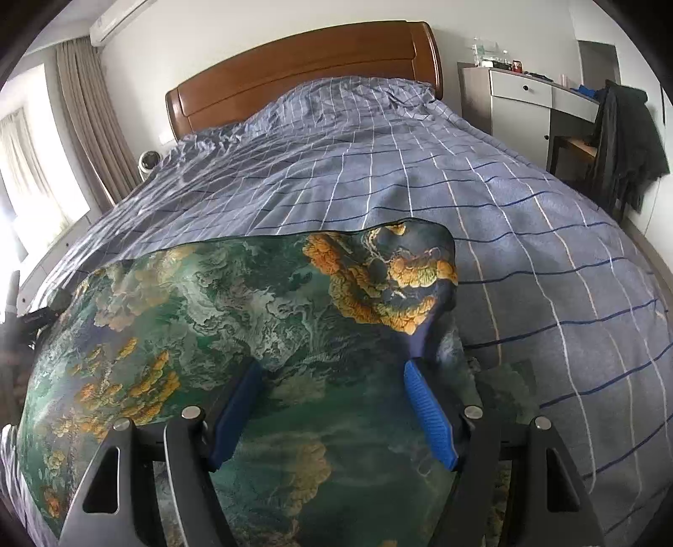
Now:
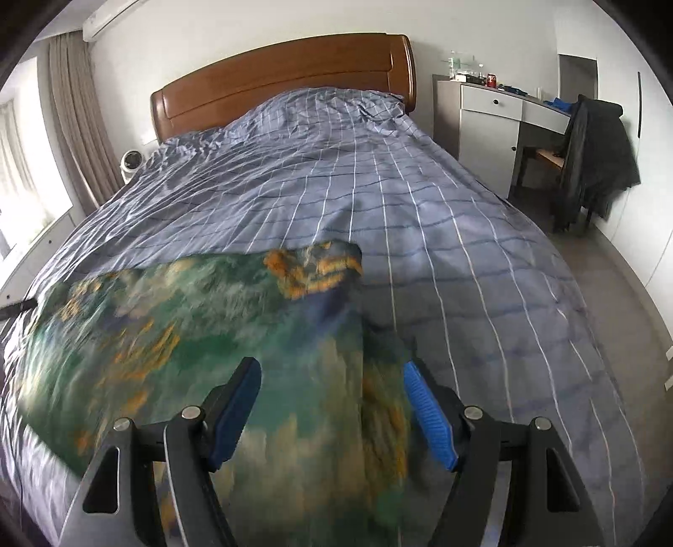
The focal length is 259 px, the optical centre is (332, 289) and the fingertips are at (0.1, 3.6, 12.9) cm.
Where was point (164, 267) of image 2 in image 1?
[158, 256]
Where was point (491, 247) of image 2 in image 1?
[582, 233]
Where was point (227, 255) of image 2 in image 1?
[246, 239]
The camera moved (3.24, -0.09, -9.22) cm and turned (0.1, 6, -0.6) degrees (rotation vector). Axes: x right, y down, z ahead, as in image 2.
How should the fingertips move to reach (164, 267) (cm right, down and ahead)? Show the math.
In image 1: (158, 256)
Lens distortion: too large to triangulate
Depth ~ 27.0 cm
Right of the camera ~ -20.9 cm
Down from the camera ~ -2.7 cm
Offset = (right, down, depth) - fingertips = (-20.9, -2.7, 27.0) - (0.1, 3.6, 12.9) = (-21.0, -6.3, 14.1) cm
Is that point where the fingertips would close? no
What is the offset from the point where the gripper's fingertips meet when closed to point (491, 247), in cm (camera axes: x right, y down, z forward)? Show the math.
In image 1: (582, 233)
Lens distortion: too large to triangulate
Depth ~ 27.6 cm
Right of the camera ~ 19.8 cm
Down from the camera ~ -5.3 cm
Offset = (right, down, depth) - fingertips = (19.8, -5.3, 27.6) - (0.1, 3.6, 12.9) = (19.7, -8.9, 14.7) cm
Is that point where the fingertips would close? no
